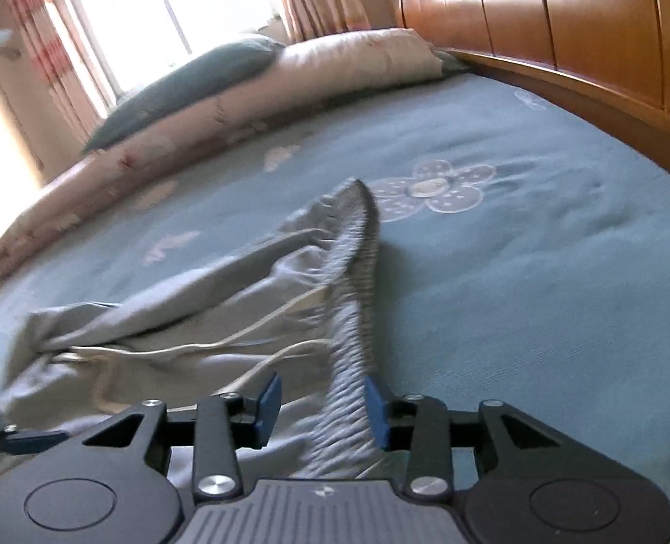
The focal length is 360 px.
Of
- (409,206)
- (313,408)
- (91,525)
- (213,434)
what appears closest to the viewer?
(91,525)

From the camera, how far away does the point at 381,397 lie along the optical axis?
100 millimetres

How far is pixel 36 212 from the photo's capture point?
94.4cm

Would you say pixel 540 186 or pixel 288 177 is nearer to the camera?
pixel 540 186

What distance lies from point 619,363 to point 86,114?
2.874 meters

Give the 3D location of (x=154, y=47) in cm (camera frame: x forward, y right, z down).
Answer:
(192.1, -123.1, -159.2)

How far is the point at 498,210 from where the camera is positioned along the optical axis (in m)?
0.296

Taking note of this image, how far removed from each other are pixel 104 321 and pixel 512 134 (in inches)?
20.65

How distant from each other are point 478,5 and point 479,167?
543 millimetres

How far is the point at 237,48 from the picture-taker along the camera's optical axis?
78.9 cm

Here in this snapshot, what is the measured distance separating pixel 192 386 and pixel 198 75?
87.2 cm

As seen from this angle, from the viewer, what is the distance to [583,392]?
0.150 metres

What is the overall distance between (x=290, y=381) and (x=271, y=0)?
2.485 meters

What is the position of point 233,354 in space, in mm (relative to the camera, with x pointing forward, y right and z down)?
(246, -72, 58)

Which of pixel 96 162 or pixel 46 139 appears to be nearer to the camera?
pixel 96 162

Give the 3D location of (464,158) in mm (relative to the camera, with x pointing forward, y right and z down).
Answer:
(396, 154, -136)

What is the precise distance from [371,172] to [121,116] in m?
0.874

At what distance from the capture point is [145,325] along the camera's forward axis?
0.997ft

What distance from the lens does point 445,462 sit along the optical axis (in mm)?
61

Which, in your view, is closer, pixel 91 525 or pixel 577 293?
pixel 91 525

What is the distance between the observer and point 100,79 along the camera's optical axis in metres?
1.904

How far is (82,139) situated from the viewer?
2.029 metres

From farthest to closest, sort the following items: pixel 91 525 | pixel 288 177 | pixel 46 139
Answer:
pixel 46 139 → pixel 288 177 → pixel 91 525
